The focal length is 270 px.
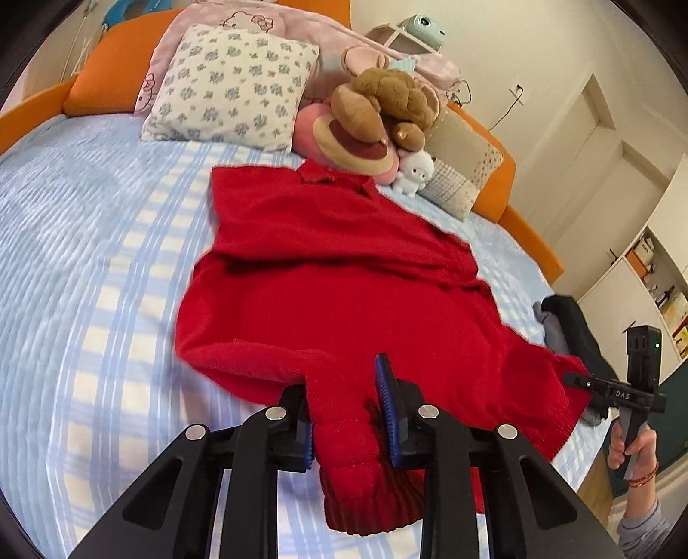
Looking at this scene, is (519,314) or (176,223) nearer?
(176,223)

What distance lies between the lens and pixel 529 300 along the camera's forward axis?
2.212 ft

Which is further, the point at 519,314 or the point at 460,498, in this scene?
the point at 519,314

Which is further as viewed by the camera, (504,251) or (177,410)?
(504,251)

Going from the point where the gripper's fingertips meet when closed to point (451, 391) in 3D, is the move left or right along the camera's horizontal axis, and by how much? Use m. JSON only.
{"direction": "right", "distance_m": 0.122}

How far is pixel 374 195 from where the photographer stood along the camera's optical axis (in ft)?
1.847

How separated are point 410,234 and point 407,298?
0.140 m

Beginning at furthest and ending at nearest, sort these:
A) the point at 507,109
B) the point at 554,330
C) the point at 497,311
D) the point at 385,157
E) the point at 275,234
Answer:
the point at 507,109 > the point at 385,157 > the point at 554,330 > the point at 497,311 > the point at 275,234

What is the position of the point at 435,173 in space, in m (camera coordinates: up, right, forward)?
(0.427, 0.310, 0.810)

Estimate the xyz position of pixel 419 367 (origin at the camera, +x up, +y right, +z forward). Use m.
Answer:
(-0.080, 0.083, 0.284)

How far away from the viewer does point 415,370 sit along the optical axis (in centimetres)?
27.7

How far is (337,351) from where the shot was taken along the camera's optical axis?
256 mm

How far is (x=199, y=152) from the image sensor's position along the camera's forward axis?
1.399 ft

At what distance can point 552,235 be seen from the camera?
2.005m

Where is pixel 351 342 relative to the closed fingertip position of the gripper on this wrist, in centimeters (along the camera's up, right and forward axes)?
(-1.3, 0.6, 14.1)

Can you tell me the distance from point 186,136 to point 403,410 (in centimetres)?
68.1

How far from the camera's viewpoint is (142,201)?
0.961 feet

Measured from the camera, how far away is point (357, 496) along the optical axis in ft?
0.202

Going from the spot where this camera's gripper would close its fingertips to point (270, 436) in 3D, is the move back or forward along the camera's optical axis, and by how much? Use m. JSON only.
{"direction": "back", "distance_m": 0.065}

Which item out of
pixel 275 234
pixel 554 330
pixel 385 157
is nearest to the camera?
pixel 275 234

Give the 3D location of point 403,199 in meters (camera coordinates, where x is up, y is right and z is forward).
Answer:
(0.297, 0.174, 0.760)

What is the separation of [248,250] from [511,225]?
4.368ft

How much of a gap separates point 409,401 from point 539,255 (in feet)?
4.221

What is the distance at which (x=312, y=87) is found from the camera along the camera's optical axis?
62.1 centimetres

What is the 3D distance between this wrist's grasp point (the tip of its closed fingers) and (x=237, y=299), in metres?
0.164

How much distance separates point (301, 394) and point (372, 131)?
2.231ft

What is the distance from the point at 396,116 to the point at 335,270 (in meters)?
0.601
